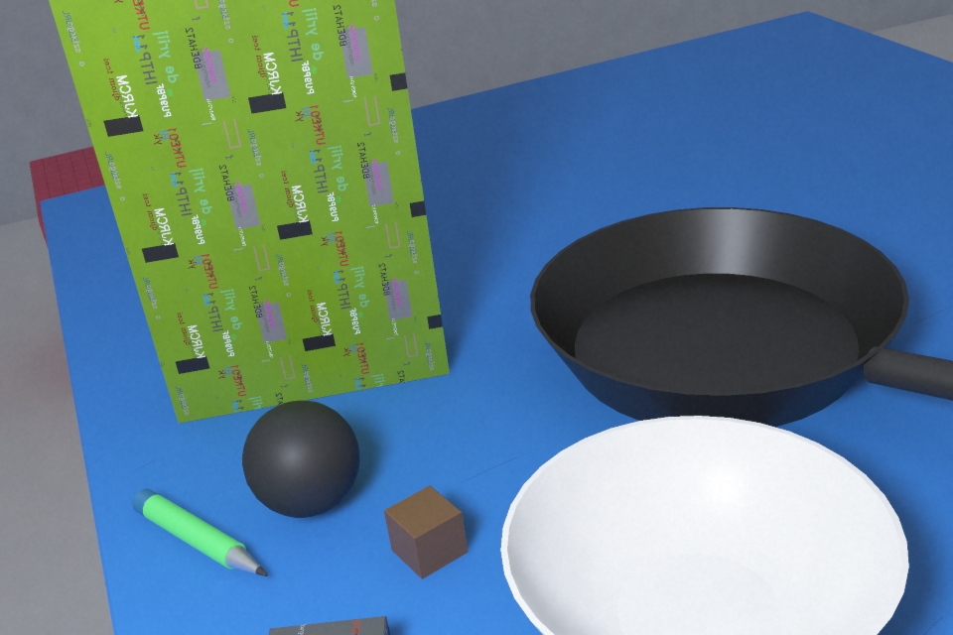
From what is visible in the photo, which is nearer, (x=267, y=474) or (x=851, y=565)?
(x=851, y=565)

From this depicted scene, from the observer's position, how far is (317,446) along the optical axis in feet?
2.01

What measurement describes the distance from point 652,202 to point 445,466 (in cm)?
37.3

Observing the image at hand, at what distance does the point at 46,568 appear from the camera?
1.89 metres

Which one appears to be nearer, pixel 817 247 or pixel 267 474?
pixel 267 474

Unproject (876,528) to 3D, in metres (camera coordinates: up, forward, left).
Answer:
(-0.100, 0.531, -0.189)

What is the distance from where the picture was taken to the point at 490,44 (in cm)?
333.8

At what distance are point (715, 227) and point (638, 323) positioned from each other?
106 mm

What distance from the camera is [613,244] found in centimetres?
82.2

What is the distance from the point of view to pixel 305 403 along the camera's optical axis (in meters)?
0.64

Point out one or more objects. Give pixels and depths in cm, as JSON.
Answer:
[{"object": "block", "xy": [426, 531], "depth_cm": 58.4}, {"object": "marker", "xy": [196, 532], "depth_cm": 62.7}]

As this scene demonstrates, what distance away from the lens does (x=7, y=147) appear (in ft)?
10.01

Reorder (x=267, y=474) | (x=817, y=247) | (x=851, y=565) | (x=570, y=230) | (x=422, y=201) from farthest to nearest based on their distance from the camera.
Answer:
(x=570, y=230) > (x=817, y=247) > (x=422, y=201) > (x=267, y=474) > (x=851, y=565)

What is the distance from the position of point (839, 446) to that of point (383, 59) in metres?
0.35

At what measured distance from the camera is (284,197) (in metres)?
0.68

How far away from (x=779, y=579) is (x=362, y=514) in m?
0.23

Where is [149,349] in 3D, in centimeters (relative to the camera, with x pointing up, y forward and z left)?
(-2.4, 83.3, 24.3)

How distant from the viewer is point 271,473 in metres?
0.61
